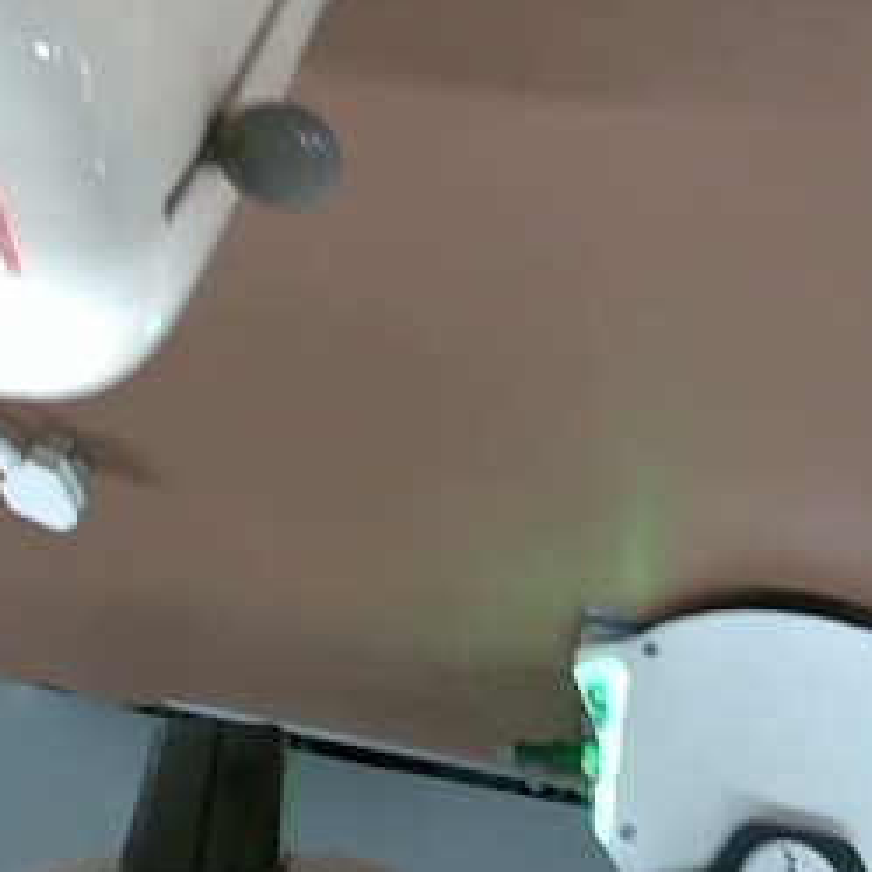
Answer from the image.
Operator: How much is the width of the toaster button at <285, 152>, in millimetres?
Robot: Approximately 25 mm.
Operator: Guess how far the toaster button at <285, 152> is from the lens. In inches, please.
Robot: The camera is 9.9 in from the toaster button at <285, 152>.
